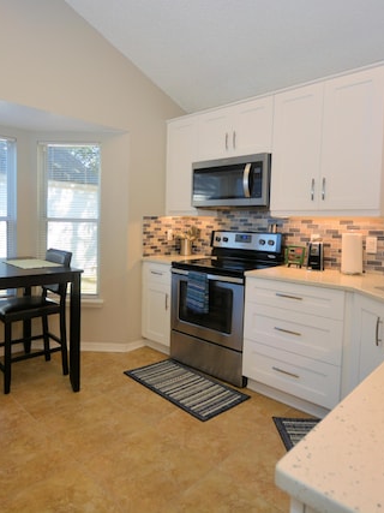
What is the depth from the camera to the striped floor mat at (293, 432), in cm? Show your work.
Opposite edges: (272, 420), (320, 420)
Physical span across the view ≈ 30.1 cm
Span in the image = 320 − 272 = 48 px
Focal length ≈ 370 px
Depth = focal length × physical span / span in the image = 370 × 30.1 / 48 = 232.0 cm
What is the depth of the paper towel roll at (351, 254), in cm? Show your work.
Opposite edges: (351, 233), (351, 274)
Physical span across the view ≈ 29.4 cm
Span in the image = 274 − 233 = 41 px
Depth = focal length × physical span / span in the image = 370 × 29.4 / 41 = 265.3 cm
